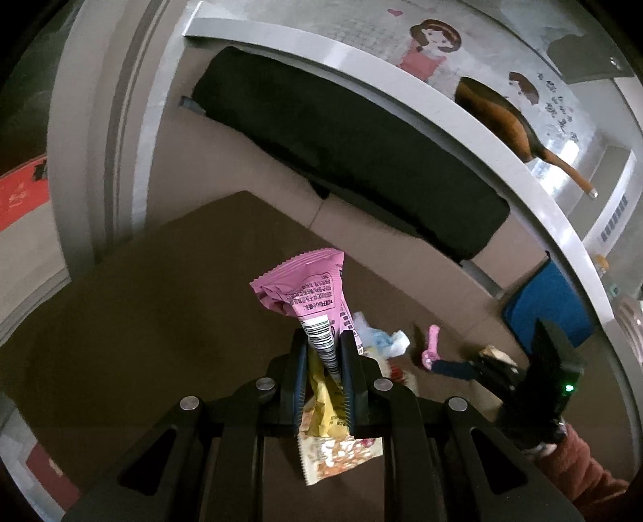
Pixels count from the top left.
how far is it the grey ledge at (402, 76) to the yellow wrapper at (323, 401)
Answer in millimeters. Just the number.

423

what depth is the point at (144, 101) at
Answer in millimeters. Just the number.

363

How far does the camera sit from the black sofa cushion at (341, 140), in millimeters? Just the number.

367

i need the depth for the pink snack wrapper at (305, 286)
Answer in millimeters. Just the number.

109

